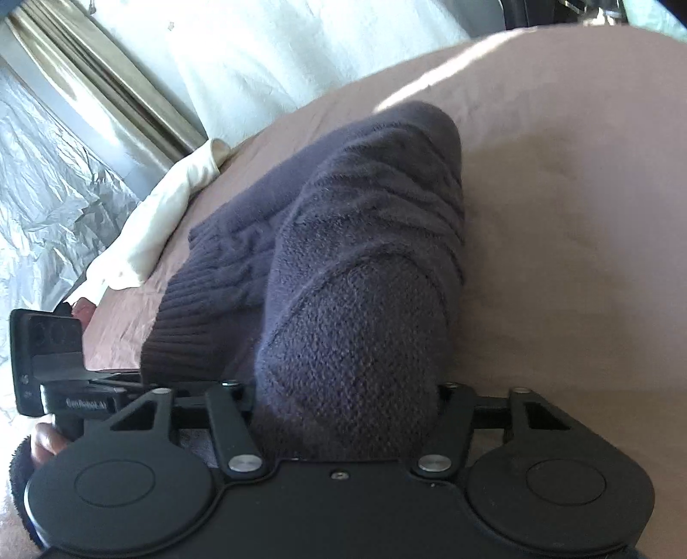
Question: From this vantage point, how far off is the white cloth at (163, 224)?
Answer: 51.2 centimeters.

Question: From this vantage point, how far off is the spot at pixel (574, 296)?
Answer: 12.9 centimeters.

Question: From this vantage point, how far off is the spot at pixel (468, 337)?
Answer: 15.5 centimeters.

